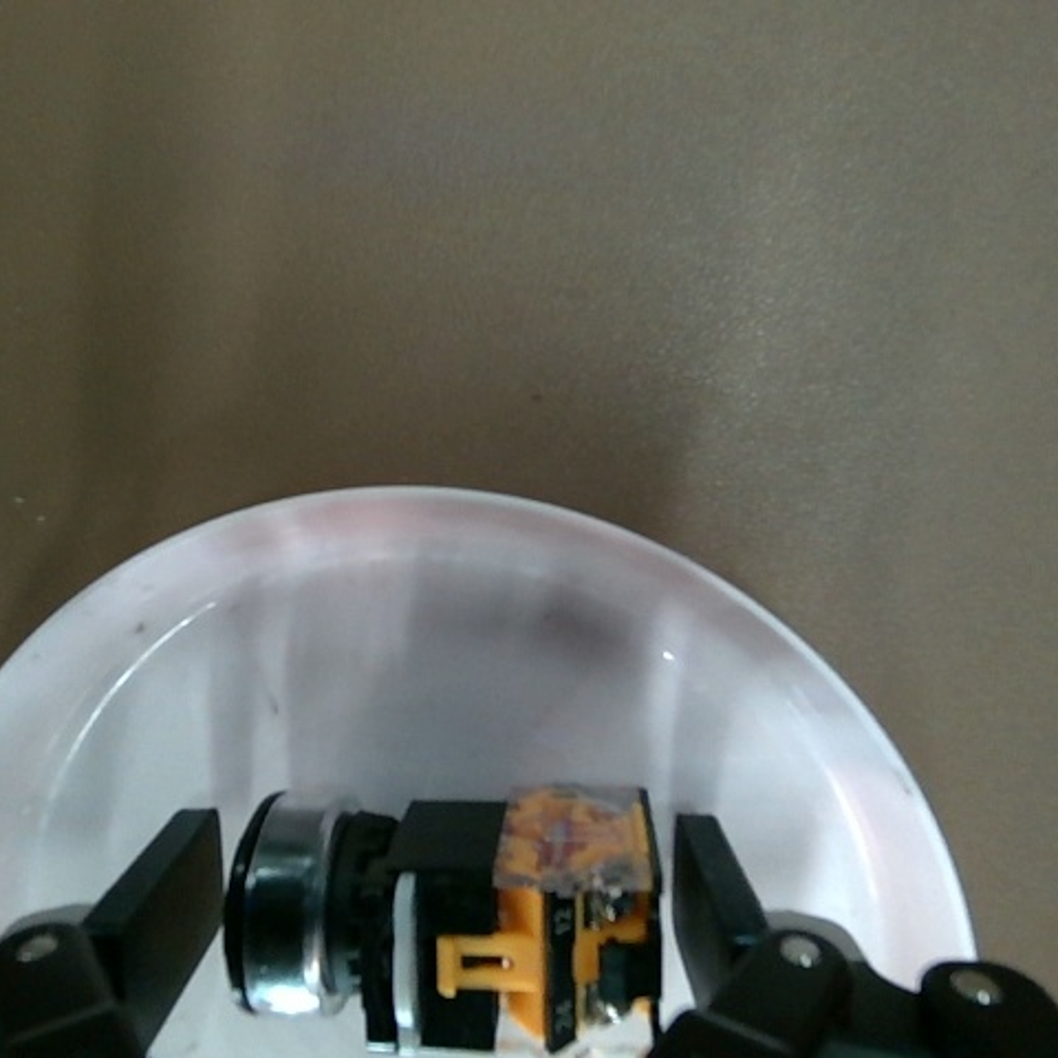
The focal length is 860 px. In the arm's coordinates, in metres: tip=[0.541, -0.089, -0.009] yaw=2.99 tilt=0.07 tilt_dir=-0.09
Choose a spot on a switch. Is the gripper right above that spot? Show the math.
Switch: at (530, 929)
Where the gripper would land: (456, 843)
Offset right in the picture ≈ 0.016 m
Offset up in the picture ≈ 0.007 m (measured parallel to the ground, though from here the point appears below the landing spot)
Picture right, in the arm's axes = (cos(yaw), sin(yaw)) = (cos(2.99), sin(2.99)) = (-0.989, 0.151)
Picture up, in the arm's axes = (-sin(yaw), cos(yaw)) = (-0.151, -0.989)
Move = offset right × picture right + offset up × picture up = 0.016 × (-0.989, 0.151) + 0.007 × (-0.151, -0.989) = (-0.017, -0.005) m
Target = tip + move = (0.541, -0.089) + (-0.017, -0.005) = (0.524, -0.094) m
Length of the move = √((-0.017)² + (-0.005)²) = 0.018 m
Lined up (within 0.02 m)? 0.018 < 0.02, so yes
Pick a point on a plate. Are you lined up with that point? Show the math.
Plate: at (466, 620)
Where the gripper would land: (456, 843)
Offset right in the picture ≈ 0.003 m
Offset up in the picture ≈ 0.045 m
Picture right, in the arm's axes = (cos(yaw), sin(yaw)) = (cos(2.99), sin(2.99)) = (-0.989, 0.151)
Picture up, in the arm's axes = (-sin(yaw), cos(yaw)) = (-0.151, -0.989)
Move = offset right × picture right + offset up × picture up = 0.003 × (-0.989, 0.151) + 0.045 × (-0.151, -0.989) = (-0.010, -0.044) m
Target = tip + move = (0.541, -0.089) + (-0.010, -0.044) = (0.531, -0.133) m
Length of the move = √((-0.010)² + (-0.044)²) = 0.045 m
Lined up (within 0.02 m)? 0.045 ≥ 0.02, so no
